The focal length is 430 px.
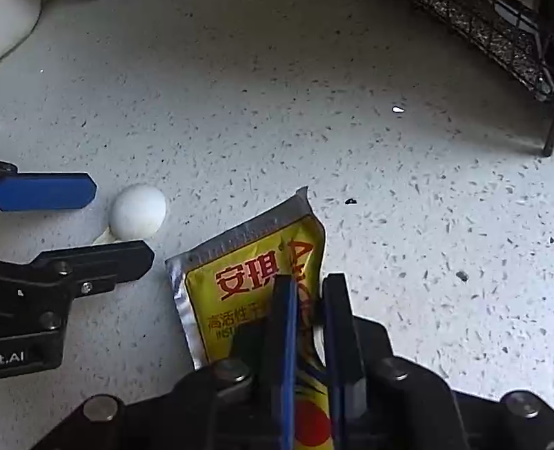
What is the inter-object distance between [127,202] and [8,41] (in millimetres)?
282

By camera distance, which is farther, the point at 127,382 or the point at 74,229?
the point at 74,229

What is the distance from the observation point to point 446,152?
0.175 meters

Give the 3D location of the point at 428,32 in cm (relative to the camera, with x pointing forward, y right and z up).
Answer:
(20.9, 8.5, 10.7)

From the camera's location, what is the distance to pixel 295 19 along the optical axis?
23.2 cm

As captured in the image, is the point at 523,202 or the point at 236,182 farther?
the point at 236,182

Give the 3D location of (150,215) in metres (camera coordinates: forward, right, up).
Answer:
(0.201, -0.062, 0.004)

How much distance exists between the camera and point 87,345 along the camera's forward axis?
7.62 inches

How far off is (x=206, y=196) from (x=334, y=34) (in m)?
0.117

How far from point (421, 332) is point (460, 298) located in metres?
0.020

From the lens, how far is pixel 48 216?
23.4 cm

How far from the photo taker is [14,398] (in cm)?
19.6

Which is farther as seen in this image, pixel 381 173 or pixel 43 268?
pixel 381 173

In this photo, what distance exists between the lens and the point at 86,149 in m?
0.243

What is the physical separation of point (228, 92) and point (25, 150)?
6.44 inches

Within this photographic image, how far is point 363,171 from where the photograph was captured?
18.2 centimetres

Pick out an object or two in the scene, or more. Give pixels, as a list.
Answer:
- yellow foil yeast sachet [236,295]

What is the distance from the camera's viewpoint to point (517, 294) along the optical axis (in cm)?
14.3
